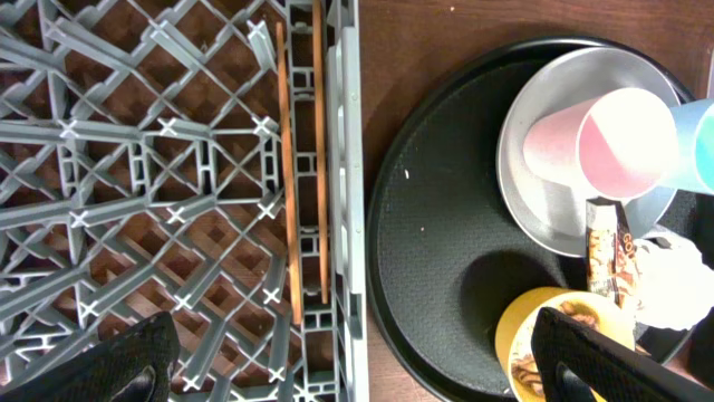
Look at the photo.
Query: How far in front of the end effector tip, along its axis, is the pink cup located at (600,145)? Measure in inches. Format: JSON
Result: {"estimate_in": 7.3}
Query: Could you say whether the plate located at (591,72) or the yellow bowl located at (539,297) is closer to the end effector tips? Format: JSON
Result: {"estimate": "yellow bowl"}
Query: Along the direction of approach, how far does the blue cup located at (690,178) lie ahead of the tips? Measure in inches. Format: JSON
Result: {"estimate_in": 6.9}
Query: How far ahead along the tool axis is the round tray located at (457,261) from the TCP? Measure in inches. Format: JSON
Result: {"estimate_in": 8.3}
